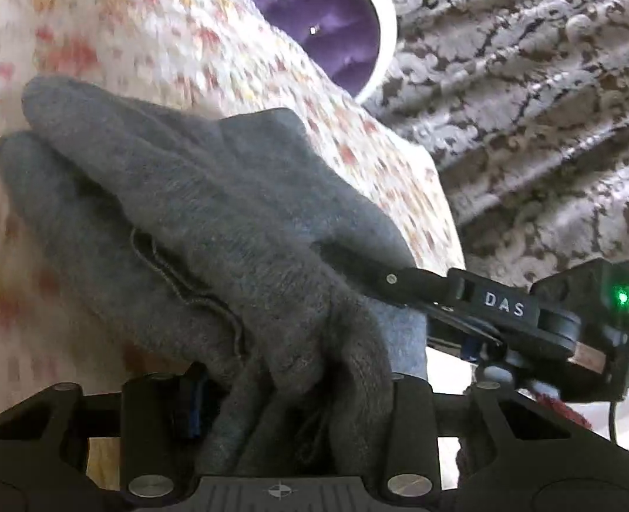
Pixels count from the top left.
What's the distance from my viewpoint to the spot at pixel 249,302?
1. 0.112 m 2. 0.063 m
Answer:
1
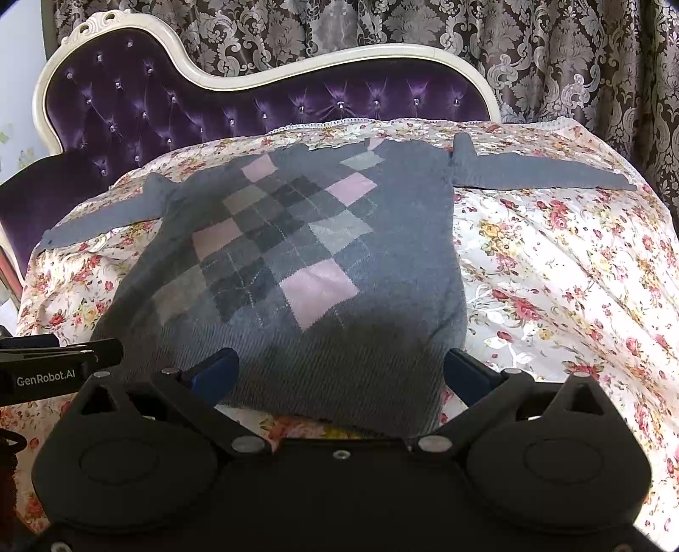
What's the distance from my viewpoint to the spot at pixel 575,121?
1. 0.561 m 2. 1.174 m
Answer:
1
